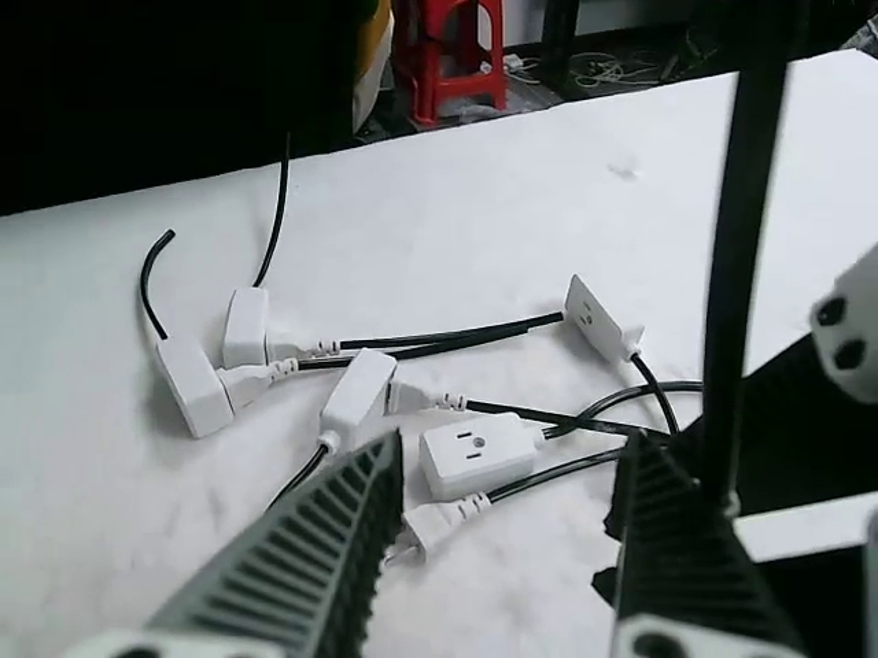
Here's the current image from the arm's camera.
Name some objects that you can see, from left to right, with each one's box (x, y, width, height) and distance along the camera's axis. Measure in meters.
1. white power socket: [155, 336, 80, 103]; 0.290 m
2. white power plug: [156, 337, 142, 100]; 0.292 m
3. white power plug: [222, 288, 118, 79]; 0.316 m
4. white power socket: [222, 288, 47, 81]; 0.328 m
5. white power plug: [385, 373, 83, 42]; 0.307 m
6. white power plug: [390, 492, 101, 71]; 0.260 m
7. red plastic stool: [392, 0, 114, 125]; 1.668 m
8. white power socket: [420, 413, 123, 87]; 0.276 m
9. white power plug: [565, 274, 80, 89]; 0.330 m

